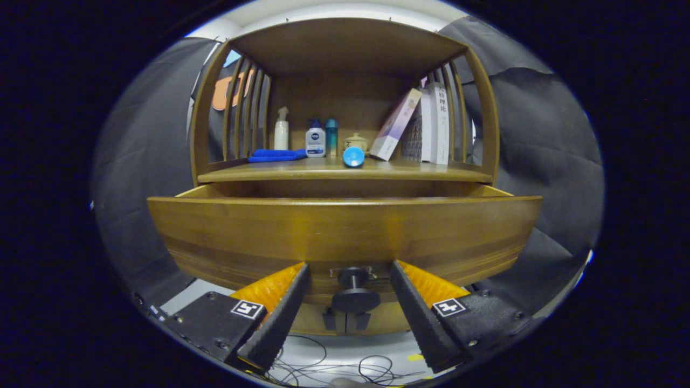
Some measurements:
Measured from the camera, the spot at pixel <405, 229> is 12.8 cm away.
Measured from the camera, the folded blue cloth at pixel <276, 155> is 40.2 cm away.
Measured from the camera, the wooden drawer at pixel <345, 231> is 12.7 cm away.
Measured from the camera, the spot at pixel <278, 116> is 48.8 cm away.
